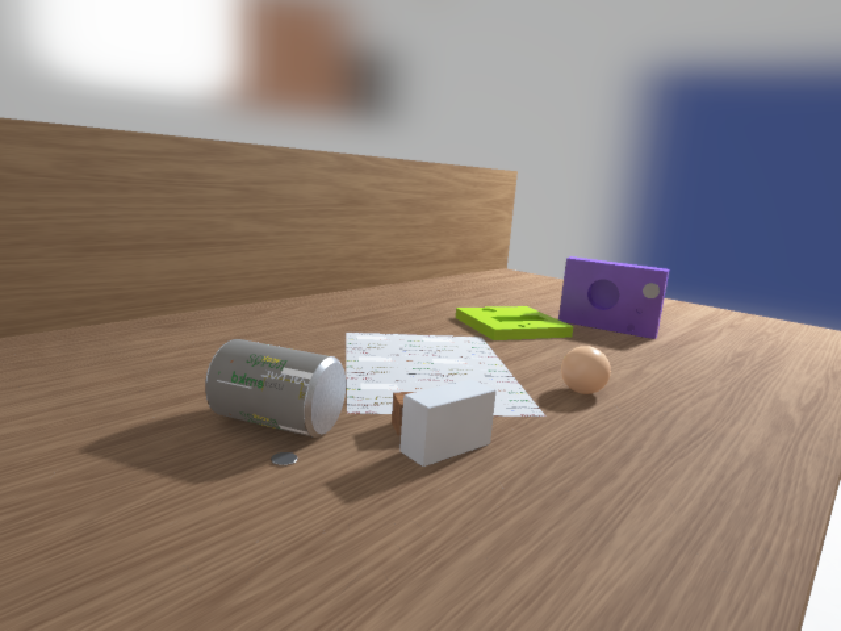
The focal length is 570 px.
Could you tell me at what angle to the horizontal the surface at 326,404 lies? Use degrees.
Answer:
90
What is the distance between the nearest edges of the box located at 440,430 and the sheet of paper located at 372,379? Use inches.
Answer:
1.5
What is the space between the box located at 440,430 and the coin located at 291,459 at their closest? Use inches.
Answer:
3.5
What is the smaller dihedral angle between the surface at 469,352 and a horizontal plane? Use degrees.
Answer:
0
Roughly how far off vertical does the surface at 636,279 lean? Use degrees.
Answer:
0
